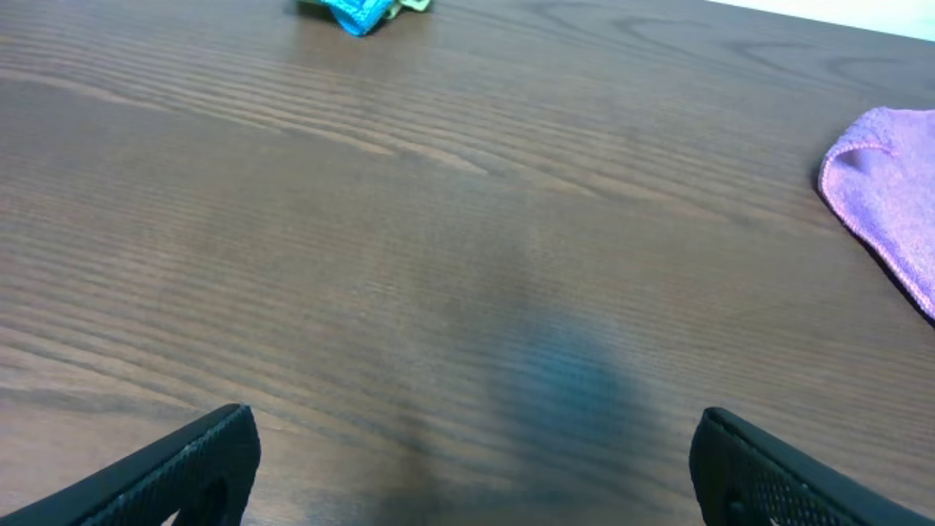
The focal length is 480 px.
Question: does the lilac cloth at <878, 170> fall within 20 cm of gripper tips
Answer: no

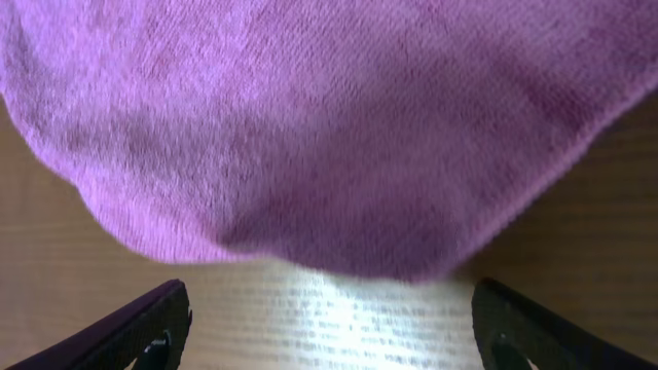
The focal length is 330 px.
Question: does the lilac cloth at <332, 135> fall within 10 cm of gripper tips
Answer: yes

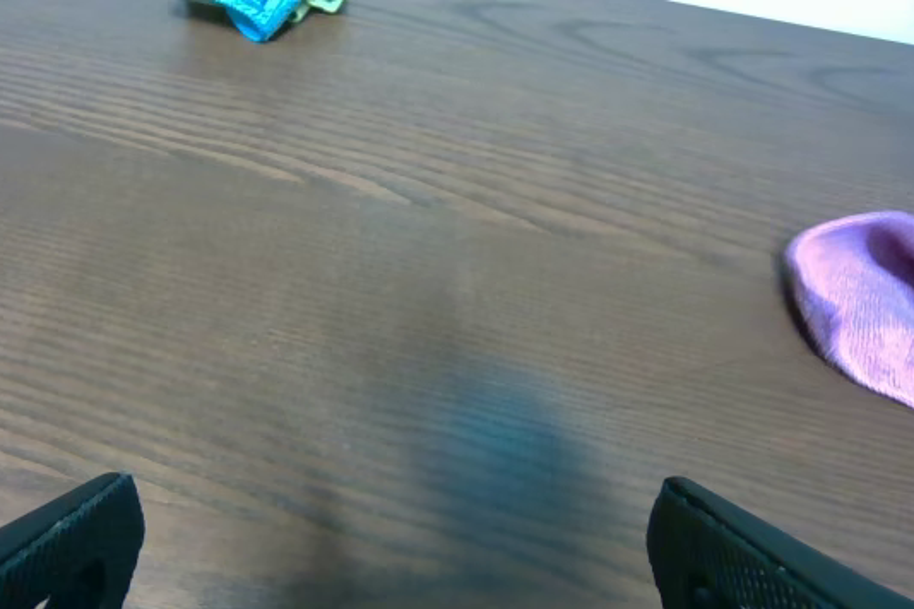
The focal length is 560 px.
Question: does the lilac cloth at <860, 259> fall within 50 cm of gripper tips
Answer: yes

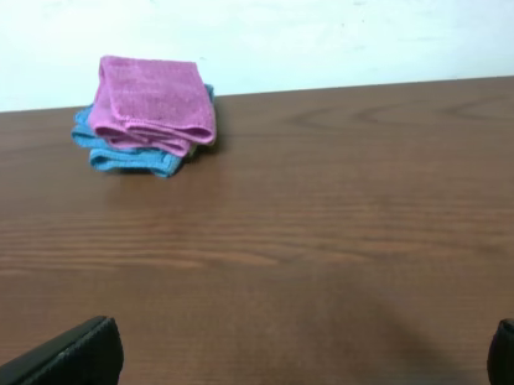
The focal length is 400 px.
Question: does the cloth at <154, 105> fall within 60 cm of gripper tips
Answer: yes

